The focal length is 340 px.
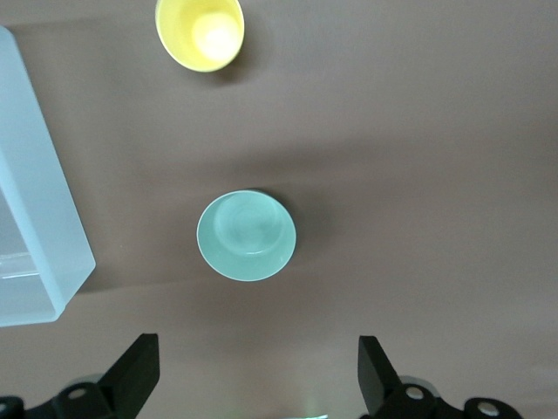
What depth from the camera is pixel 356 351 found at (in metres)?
0.54

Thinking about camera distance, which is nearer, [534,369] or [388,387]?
[388,387]

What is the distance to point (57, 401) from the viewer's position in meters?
0.10

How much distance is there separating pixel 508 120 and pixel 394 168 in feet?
0.48

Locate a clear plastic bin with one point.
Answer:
(35, 200)

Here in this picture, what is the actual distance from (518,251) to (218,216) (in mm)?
420

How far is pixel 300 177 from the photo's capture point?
0.43 metres

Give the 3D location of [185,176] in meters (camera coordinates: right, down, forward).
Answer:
(-0.122, -0.046, 0.428)

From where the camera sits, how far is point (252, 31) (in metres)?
0.37

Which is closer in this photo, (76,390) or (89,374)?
(76,390)

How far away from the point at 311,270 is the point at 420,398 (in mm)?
380

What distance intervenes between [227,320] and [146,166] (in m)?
0.26

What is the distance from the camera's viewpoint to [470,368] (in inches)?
21.66

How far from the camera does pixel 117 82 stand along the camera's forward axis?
1.269 feet

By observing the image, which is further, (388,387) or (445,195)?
(445,195)

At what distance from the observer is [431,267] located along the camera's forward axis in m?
0.48

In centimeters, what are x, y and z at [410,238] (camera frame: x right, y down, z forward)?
(17.6, 3.5, 46.2)

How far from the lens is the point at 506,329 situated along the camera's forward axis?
521mm
